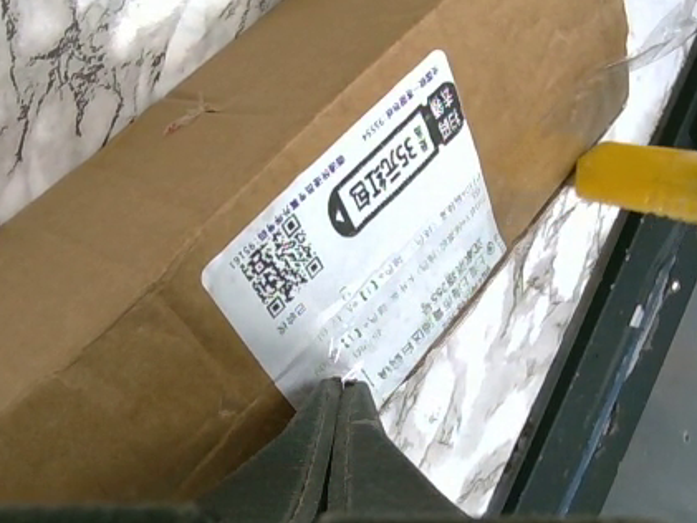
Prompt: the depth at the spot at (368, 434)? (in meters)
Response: 0.105 metres

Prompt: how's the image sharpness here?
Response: A bit soft, with small print hard to read.

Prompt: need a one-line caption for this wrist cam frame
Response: A long cardboard box with a white printed label lies on a marble-patterned surface in front of dark gripper fingers.

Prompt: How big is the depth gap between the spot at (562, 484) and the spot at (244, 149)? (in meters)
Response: 0.283 metres

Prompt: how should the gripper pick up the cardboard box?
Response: Grip it across its narrow width with moderate force so the cardboard isn't crushed.

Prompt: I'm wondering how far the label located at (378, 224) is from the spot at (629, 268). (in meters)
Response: 0.320 metres

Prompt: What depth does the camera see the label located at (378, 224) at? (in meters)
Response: 0.143 metres

